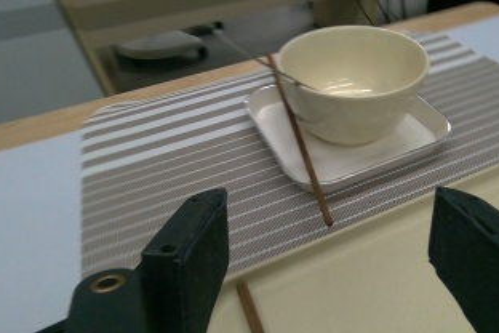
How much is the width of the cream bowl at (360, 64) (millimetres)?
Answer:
roughly 99 millimetres
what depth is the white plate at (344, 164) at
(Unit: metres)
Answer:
0.287 metres, roughly.
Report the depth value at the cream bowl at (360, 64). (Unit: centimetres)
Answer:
Approximately 32.5 centimetres.
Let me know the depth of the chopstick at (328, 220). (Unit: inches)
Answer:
About 8.7 inches from the camera.
